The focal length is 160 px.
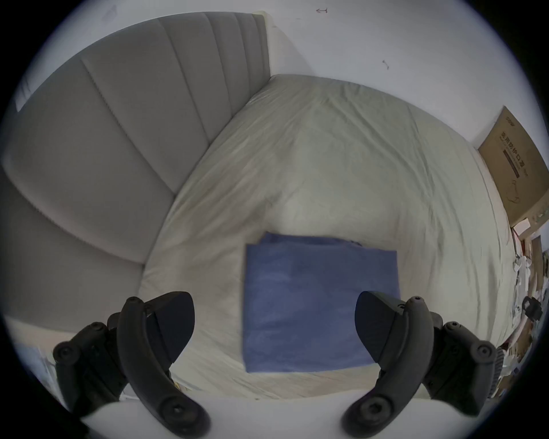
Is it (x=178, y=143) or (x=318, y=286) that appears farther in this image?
(x=178, y=143)

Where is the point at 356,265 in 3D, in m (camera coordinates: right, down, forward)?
(0.119, 0.066, 0.214)

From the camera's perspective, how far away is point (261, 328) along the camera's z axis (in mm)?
199

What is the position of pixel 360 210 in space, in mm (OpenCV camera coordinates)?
(144, -17, 248)

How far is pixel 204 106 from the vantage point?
0.883ft

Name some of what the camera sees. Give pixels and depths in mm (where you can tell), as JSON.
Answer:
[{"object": "bed", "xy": [342, 167], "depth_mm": 289}, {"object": "grey headboard", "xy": [118, 133]}, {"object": "shirt", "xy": [318, 306], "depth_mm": 204}]

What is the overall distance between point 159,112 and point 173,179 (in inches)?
5.10

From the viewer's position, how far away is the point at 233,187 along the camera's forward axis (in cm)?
28.4

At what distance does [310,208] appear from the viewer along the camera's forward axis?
0.25 meters

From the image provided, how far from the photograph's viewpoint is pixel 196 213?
0.27m

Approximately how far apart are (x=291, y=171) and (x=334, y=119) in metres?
0.24

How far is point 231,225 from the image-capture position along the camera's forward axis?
25.2cm

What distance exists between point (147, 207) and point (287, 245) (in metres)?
0.25

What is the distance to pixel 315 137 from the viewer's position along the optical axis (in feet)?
1.09

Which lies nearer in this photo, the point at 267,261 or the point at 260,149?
the point at 267,261

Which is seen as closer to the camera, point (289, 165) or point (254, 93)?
point (289, 165)

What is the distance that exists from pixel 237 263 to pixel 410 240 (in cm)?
29.3

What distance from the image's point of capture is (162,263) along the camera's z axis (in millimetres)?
245
